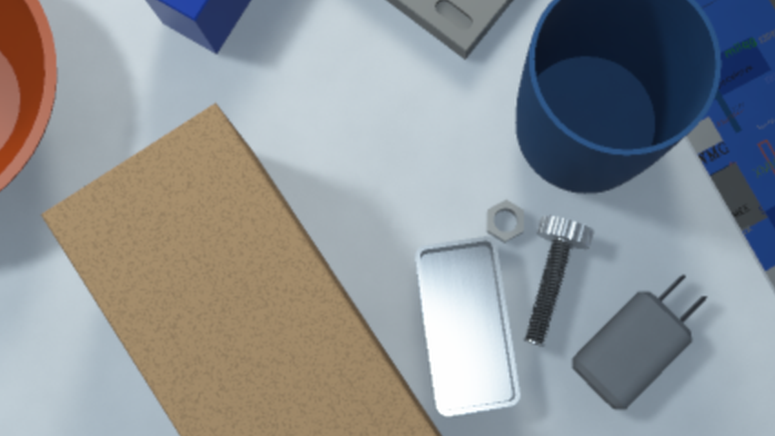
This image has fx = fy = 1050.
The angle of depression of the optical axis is 81 deg.
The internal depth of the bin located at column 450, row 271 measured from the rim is 1.7 cm.
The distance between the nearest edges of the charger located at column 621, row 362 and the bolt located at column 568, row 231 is 1.3 cm.
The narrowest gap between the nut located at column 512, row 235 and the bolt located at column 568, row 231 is 0.6 cm.
